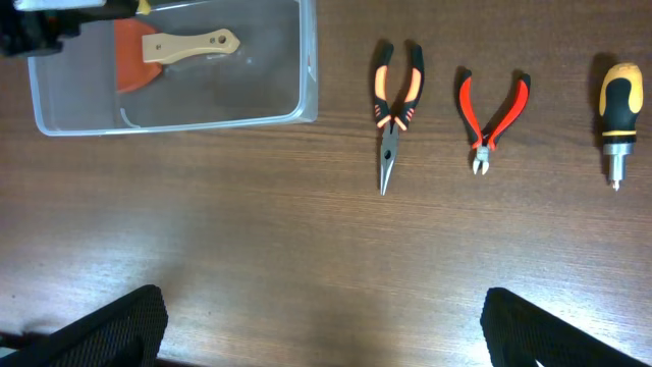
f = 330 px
1. Does the stubby yellow-black screwdriver near 621,96 fall inside the left half of the frame?
no
2. Which direction, right or left, do you sweep the stubby yellow-black screwdriver near 621,96 to get it farther from the gripper, as the camera sees it?
right
